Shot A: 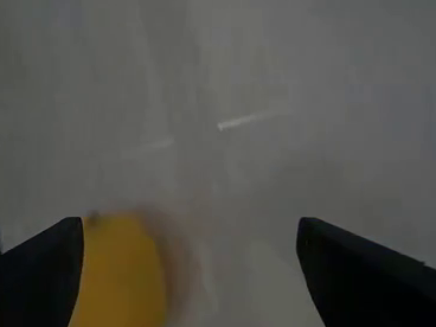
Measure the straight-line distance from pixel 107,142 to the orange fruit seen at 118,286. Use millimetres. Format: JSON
{"value_mm": 91}
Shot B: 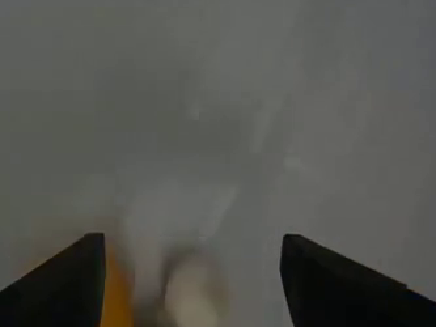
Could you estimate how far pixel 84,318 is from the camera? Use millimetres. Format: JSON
{"value_mm": 80}
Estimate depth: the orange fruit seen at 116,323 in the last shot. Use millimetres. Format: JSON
{"value_mm": 184}
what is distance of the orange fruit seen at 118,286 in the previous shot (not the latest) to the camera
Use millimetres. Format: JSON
{"value_mm": 170}
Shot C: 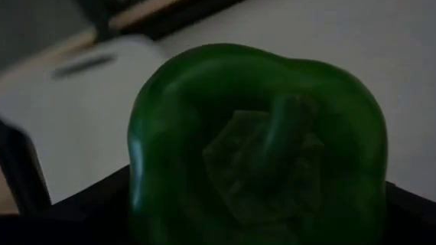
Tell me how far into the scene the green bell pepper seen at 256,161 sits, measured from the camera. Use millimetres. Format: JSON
{"value_mm": 57}
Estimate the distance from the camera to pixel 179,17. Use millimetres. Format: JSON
{"value_mm": 241}
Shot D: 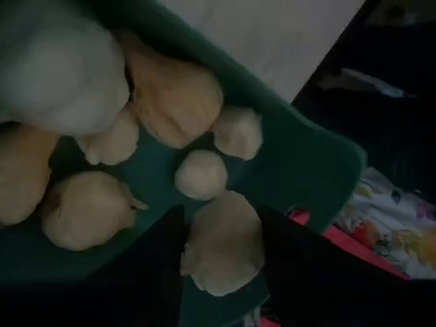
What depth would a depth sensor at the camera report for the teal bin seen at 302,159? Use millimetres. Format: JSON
{"value_mm": 188}
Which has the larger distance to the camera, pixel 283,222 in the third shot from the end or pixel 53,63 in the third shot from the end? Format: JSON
{"value": "pixel 283,222 in the third shot from the end"}
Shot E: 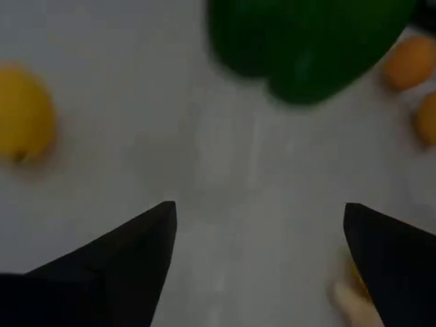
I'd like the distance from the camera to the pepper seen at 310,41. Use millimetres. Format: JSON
{"value_mm": 89}
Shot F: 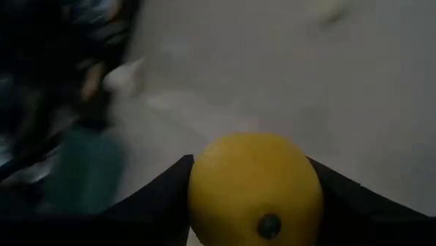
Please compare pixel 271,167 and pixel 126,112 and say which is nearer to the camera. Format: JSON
{"value": "pixel 271,167"}
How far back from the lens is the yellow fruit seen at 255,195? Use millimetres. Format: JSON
{"value_mm": 68}
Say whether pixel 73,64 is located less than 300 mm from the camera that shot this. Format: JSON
{"value": false}
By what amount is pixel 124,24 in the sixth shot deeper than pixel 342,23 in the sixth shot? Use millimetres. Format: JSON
{"value_mm": 298}
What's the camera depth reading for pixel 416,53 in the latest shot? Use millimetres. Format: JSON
{"value_mm": 201}
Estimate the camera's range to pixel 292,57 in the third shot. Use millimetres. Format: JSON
{"value_mm": 239}
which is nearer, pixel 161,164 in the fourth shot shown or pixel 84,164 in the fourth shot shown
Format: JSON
{"value": "pixel 84,164 in the fourth shot shown"}
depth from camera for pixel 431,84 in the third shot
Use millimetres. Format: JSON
{"value_mm": 226}
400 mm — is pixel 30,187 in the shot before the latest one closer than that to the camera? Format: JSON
{"value": true}
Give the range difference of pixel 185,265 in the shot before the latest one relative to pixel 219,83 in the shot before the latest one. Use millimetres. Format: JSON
{"value_mm": -82}
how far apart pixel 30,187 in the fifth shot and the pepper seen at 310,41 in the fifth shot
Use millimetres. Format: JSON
{"value_mm": 218}
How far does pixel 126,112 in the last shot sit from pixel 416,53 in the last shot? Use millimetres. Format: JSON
{"value_mm": 481}
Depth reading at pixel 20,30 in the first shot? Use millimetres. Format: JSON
{"value_mm": 244}
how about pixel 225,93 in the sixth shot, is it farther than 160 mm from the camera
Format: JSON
{"value": true}
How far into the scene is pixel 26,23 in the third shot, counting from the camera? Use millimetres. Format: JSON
{"value_mm": 260}
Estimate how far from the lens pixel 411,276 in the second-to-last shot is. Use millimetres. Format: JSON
{"value_mm": 69}
